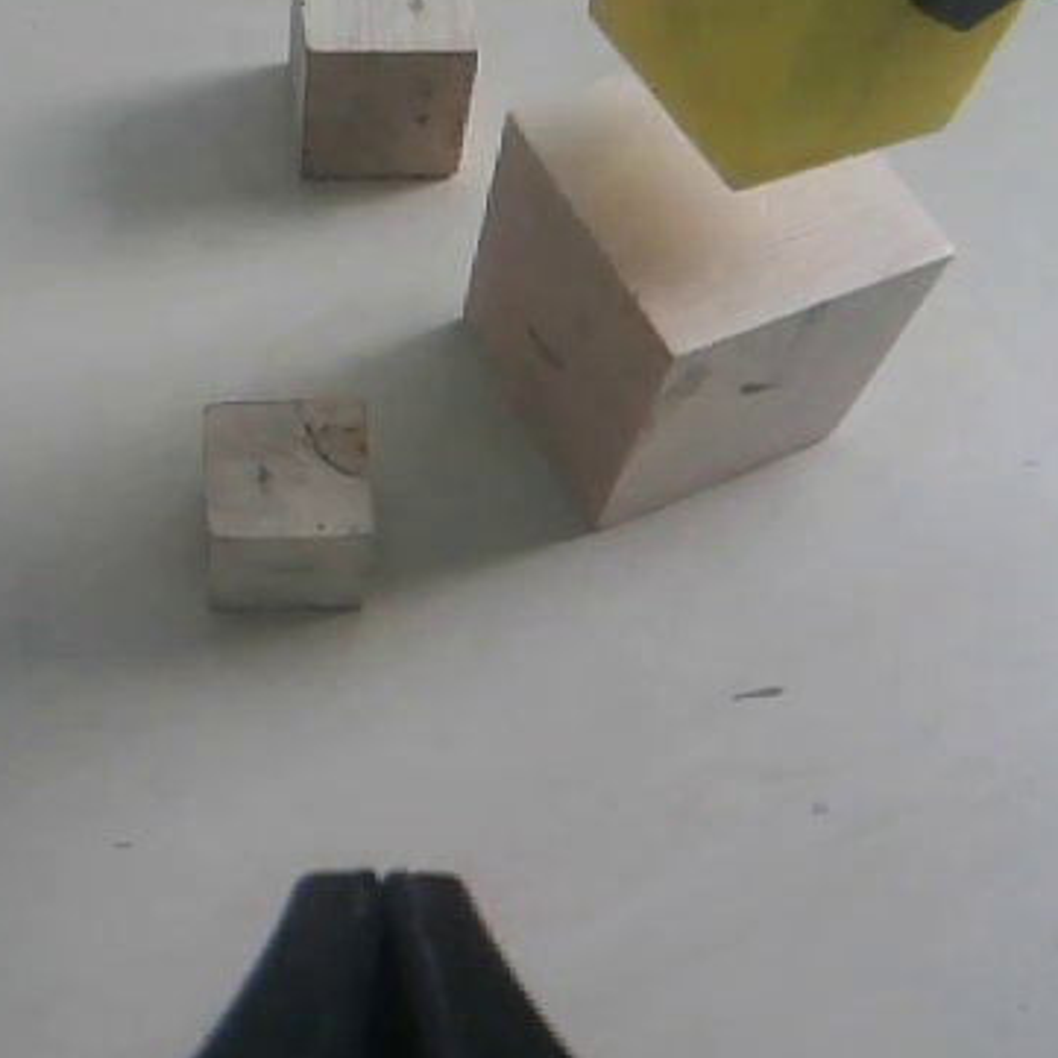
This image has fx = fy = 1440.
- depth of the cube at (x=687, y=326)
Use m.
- about 0.323 m
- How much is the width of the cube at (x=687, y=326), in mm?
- about 109 mm
